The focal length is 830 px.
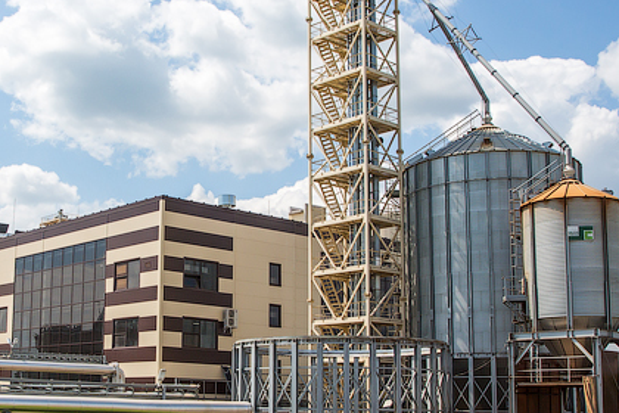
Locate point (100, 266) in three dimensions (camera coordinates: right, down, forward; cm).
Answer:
(-1491, 425, 5815)

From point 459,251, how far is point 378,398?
14689 millimetres

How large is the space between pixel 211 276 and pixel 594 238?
24.2 m

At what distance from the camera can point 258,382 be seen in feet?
136

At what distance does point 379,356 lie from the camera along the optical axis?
41891mm

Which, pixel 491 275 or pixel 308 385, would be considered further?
pixel 491 275

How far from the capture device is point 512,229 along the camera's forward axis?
50.4m

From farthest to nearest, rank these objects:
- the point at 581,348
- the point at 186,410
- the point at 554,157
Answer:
the point at 554,157, the point at 581,348, the point at 186,410

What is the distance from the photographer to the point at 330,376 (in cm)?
4259

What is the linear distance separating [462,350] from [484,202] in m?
8.77

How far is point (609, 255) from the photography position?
148 ft

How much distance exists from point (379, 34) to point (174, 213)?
56.2 feet

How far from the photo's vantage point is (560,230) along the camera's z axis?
45.5 meters

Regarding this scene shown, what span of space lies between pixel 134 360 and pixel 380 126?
21930 millimetres

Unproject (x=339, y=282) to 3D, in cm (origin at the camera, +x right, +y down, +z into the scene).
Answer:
(189, 499, 5485)

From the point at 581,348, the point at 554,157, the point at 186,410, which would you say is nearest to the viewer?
the point at 186,410

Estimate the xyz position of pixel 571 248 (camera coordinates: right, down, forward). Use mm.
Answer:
(13203, 2258, 44973)

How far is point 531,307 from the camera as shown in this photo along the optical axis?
150 feet

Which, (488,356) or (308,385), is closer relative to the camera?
(308,385)

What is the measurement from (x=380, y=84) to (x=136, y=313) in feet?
70.8

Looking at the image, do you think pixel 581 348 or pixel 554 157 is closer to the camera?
pixel 581 348

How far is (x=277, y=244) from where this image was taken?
61.8 m

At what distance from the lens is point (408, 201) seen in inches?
2137
